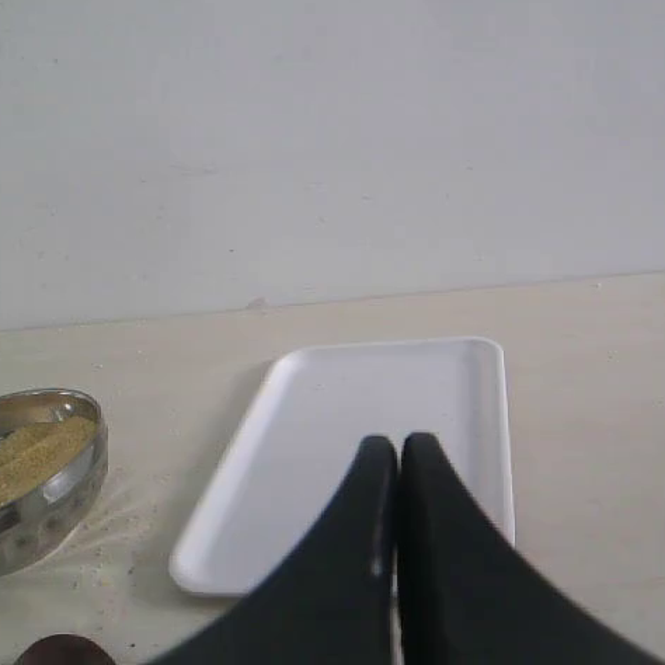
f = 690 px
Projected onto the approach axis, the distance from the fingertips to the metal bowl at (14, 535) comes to 21cm.
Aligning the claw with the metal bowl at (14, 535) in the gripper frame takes 21cm to the left and 18cm down.
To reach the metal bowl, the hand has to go left.
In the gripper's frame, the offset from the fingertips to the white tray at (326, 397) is 6cm to the left, 19cm down and 39cm forward.
